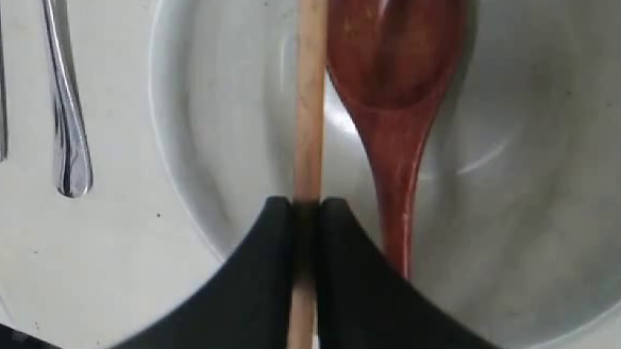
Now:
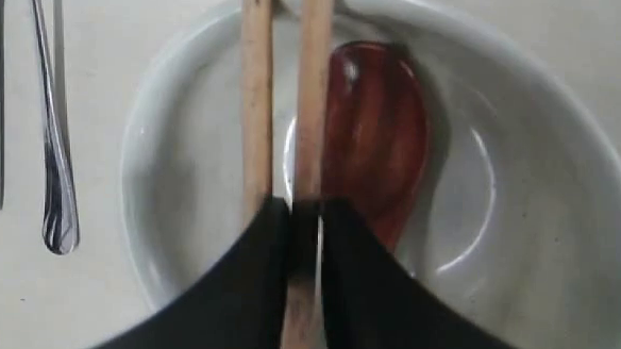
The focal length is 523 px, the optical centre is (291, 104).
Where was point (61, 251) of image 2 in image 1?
[73, 195]
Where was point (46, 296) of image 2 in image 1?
[58, 243]
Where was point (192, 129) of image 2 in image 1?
[212, 25]
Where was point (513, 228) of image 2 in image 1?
[553, 108]
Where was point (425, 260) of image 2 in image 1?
[459, 156]
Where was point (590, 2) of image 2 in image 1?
out of view
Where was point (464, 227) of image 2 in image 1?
[499, 115]
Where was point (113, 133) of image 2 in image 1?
[120, 61]
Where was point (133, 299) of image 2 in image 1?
[150, 236]
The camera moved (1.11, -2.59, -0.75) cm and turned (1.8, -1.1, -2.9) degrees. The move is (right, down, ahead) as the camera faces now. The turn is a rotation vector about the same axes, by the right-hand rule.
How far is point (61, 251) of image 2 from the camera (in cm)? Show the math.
In image 1: (73, 195)
Lens distortion: small
Corrected for the turn = (73, 195) rotated by (-1.8, 1.1, 2.9) degrees = (79, 200)
Shift in y = 200 - 251 = -51 px
Pixels from centre = 200 - 104 = 96 px
Depth = (focal length × move down - pixels from centre × move ahead) / shift = (523 × (-2.59) - 96 × (-0.75)) / (-51) = (-1354.57 - (-72)) / (-51) = -1282.57 / (-51) = 25.1 cm
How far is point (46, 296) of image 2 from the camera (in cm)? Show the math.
In image 1: (58, 243)
Lens distortion: small
Corrected for the turn = (58, 243) rotated by (-1.8, 1.1, 2.9) degrees = (61, 248)
Shift in y = 248 - 296 = -48 px
Pixels from centre = 248 - 104 = 144 px
Depth = (focal length × move down - pixels from centre × move ahead) / shift = (523 × (-2.59) - 144 × (-0.75)) / (-48) = (-1354.57 - (-108)) / (-48) = -1246.57 / (-48) = 26.0 cm
